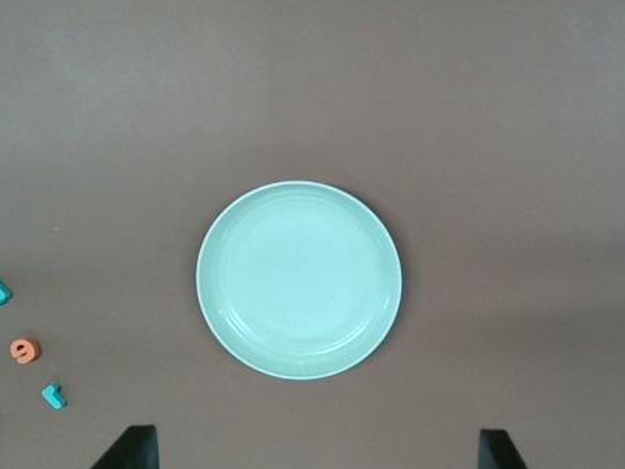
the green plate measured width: 20cm
